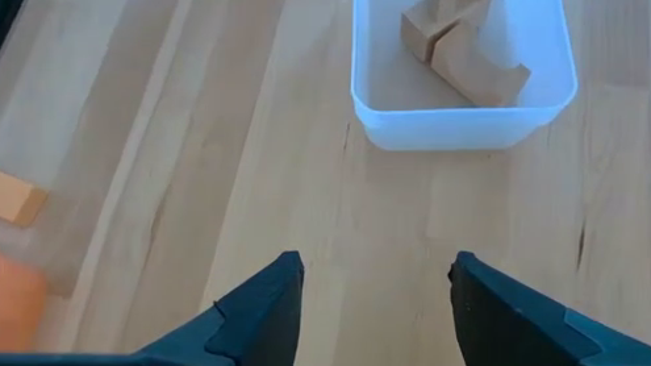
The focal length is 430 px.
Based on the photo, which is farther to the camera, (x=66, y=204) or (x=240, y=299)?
(x=66, y=204)

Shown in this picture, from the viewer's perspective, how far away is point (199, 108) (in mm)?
337

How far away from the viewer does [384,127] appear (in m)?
0.262

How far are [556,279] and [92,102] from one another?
369 mm

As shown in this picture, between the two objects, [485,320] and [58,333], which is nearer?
[485,320]

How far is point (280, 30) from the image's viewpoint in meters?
0.358

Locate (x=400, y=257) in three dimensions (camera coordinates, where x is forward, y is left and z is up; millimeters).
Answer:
(278, -49, -49)

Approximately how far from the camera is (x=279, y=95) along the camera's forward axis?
334 mm

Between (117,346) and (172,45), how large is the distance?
23.9cm

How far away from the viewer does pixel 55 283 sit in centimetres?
29.4

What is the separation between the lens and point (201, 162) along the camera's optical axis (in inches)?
12.56

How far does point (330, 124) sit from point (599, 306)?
21.4cm

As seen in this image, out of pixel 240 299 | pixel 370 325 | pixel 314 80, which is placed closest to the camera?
pixel 240 299

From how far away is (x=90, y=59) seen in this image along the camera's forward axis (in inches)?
14.44

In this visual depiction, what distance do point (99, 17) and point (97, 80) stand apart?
67 millimetres

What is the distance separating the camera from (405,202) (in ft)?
0.957

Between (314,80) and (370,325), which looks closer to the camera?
(370,325)

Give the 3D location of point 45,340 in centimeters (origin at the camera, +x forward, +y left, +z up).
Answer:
(27.9, 18.6, -10.5)

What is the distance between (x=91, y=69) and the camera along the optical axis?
1.191 ft

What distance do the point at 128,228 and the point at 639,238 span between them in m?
0.346

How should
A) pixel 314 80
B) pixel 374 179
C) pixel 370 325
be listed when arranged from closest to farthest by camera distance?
pixel 370 325 < pixel 374 179 < pixel 314 80

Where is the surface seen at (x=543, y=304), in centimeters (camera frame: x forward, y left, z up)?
(7.4, -3.9, -2.2)

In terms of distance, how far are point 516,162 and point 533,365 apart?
253mm
